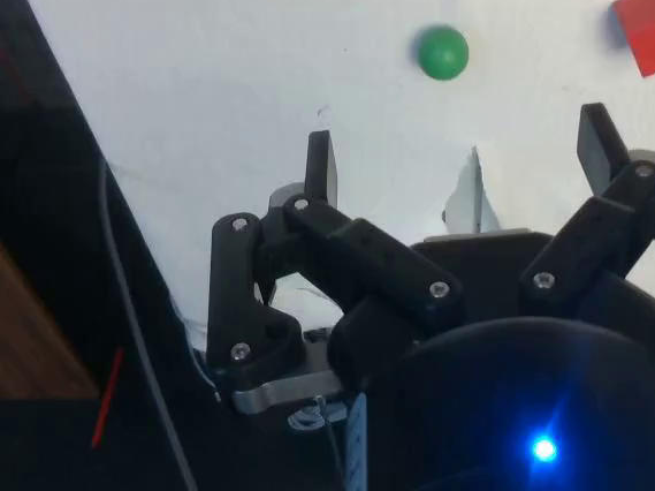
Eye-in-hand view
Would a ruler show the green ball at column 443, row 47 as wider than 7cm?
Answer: no
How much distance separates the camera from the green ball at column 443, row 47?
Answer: 56.9cm
